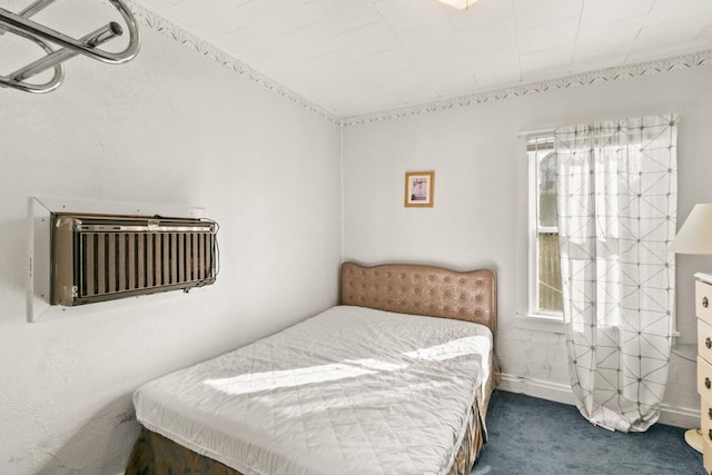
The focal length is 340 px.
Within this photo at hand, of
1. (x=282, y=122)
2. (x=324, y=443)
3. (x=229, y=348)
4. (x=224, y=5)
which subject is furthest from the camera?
(x=282, y=122)

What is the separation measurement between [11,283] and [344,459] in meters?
1.46

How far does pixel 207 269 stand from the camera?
196cm

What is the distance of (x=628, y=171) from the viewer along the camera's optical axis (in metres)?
2.33

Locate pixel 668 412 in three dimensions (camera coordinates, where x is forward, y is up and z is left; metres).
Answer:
(2.32, -1.19, -2.12)

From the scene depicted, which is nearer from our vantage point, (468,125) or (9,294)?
(9,294)

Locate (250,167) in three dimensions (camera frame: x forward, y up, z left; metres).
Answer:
(2.43, 0.50, 0.75)

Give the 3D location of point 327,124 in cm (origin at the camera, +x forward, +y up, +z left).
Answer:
(334, 111, 28)

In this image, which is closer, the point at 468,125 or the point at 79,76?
the point at 79,76

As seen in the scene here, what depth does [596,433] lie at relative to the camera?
225 cm

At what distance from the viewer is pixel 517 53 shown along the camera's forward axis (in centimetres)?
227

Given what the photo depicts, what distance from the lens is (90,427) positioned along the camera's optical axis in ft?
5.17

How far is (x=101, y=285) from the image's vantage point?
56.9 inches

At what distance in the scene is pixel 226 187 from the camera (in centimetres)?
224

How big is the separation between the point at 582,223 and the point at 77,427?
3.19m

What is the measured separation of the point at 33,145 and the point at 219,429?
1401 mm

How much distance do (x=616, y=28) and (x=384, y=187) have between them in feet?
6.46

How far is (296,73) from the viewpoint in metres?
2.54

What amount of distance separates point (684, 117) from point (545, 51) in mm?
1025

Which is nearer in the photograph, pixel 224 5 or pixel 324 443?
pixel 324 443

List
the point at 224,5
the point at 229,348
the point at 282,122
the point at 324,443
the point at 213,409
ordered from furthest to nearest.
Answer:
the point at 282,122 > the point at 229,348 > the point at 224,5 > the point at 213,409 > the point at 324,443

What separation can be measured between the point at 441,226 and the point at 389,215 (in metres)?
0.51

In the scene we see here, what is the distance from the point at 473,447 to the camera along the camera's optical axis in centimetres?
182
